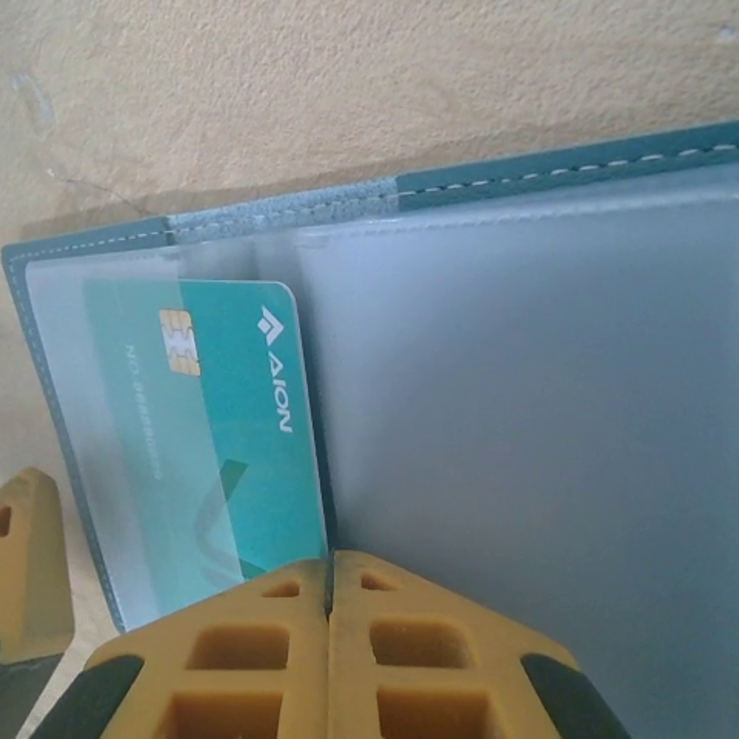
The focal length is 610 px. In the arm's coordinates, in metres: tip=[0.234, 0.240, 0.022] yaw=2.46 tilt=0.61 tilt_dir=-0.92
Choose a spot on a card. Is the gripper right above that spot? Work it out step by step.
Card: at (227, 447)
Where the gripper would land: (366, 552)
Error right in the image: about -0.025 m
Error up in the image: about 0.015 m
Image right, in the arm's axes = (cos(yaw), sin(yaw)) = (cos(2.46), sin(2.46)) = (-0.777, 0.630)
Image up, in the arm's axes = (-sin(yaw), cos(yaw)) = (-0.630, -0.777)
Move = error right * image right + error up * image up = -0.025 * (-0.777, 0.630) + 0.015 * (-0.630, -0.777) = (0.010, -0.027) m
Goal = tip + move = (0.234, 0.240) + (0.010, -0.027) = (0.244, 0.213) m
Length of the move = sqrt(0.010^2 + (-0.027)^2) = 0.029 m
Lined up (within 0.02 m)? 0.029 >= 0.02, so no
